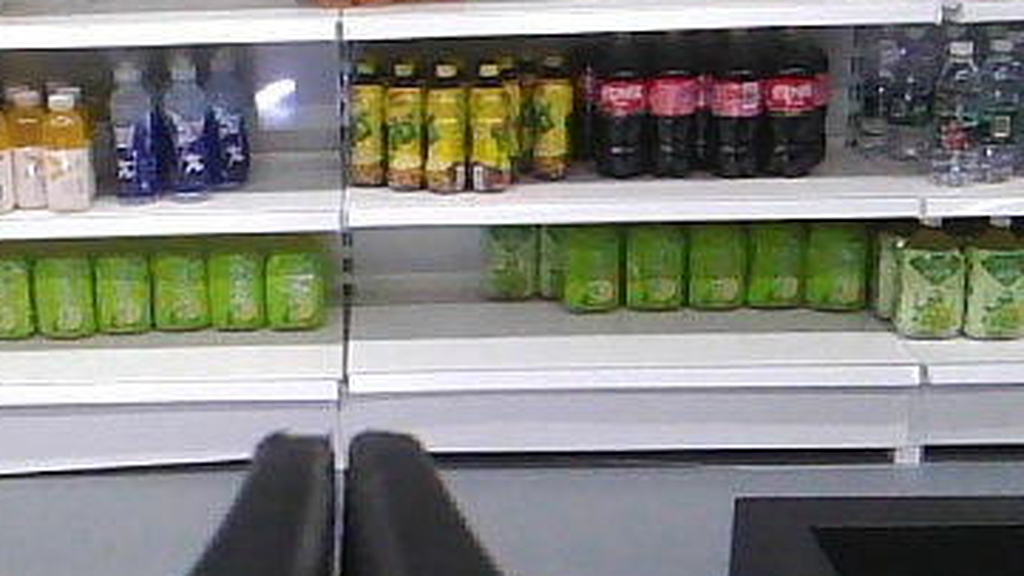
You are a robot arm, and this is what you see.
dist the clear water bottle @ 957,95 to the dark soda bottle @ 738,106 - 12.7 inches
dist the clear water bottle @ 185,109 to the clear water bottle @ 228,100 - 3.5 inches
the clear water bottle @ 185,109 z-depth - 87.2 inches
